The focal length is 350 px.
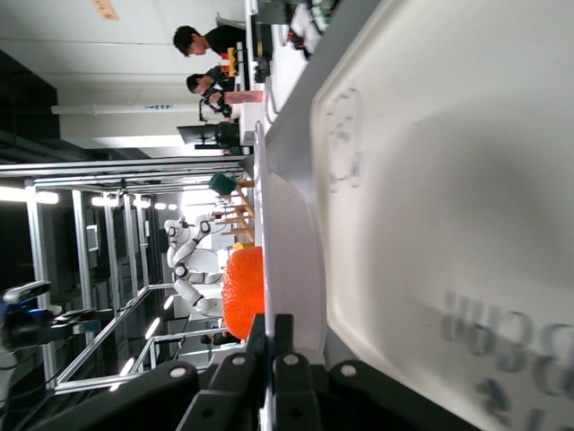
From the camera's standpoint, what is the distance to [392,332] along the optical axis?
0.841 feet

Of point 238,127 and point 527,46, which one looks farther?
point 238,127

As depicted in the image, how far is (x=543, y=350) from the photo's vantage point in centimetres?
13.2

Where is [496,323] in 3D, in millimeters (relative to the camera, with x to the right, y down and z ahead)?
(93, 48, 155)

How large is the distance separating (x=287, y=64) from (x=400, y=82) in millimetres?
527

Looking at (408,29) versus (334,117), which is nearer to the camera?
(408,29)

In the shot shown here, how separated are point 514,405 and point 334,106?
294 mm

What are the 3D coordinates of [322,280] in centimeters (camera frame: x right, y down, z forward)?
(1.6, 3.1, 17.0)

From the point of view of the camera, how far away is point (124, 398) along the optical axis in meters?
0.100

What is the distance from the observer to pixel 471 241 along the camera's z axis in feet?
0.552

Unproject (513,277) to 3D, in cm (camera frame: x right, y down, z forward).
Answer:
(9.4, 2.6, 14.5)

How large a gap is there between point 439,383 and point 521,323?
8.0 cm

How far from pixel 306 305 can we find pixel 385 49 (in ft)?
0.617

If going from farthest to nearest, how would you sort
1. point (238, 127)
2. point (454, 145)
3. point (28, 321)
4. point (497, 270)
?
point (238, 127)
point (28, 321)
point (454, 145)
point (497, 270)

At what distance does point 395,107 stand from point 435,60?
4.8cm

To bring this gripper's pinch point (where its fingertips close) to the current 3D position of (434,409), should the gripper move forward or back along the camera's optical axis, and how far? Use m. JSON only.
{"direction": "back", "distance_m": 0.070}

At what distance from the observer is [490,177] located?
0.154 m

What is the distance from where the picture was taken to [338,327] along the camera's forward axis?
373mm

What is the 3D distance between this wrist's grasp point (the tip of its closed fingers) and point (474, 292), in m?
0.103

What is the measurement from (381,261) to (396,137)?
0.093 metres

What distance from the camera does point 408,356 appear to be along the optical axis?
0.234m

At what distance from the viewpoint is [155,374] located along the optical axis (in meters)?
0.111

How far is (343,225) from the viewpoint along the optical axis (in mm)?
345

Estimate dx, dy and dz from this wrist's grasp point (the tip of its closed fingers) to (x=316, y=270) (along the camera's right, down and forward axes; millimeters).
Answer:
(24, -34, 6)

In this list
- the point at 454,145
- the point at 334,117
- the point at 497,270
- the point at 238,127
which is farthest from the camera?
the point at 238,127

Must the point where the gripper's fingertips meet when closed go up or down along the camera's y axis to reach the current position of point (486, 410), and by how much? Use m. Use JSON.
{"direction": "down", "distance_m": 0.033}

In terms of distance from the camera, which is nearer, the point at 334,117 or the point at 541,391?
the point at 541,391
